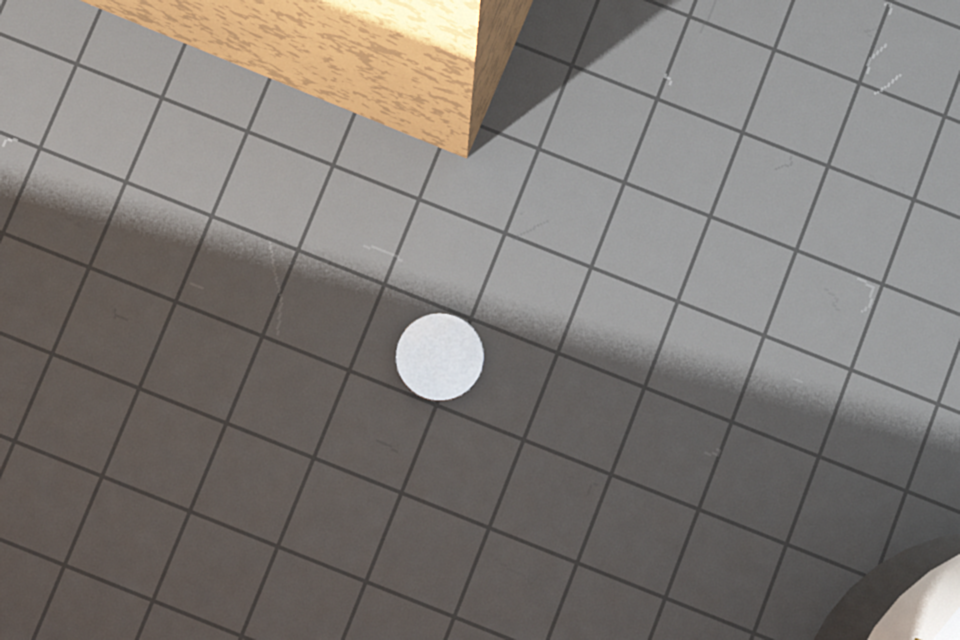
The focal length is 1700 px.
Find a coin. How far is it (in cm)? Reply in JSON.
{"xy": [439, 357], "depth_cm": 36.7}
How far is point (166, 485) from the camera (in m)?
0.365
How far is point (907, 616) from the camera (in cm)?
31.2
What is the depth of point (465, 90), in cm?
31.7
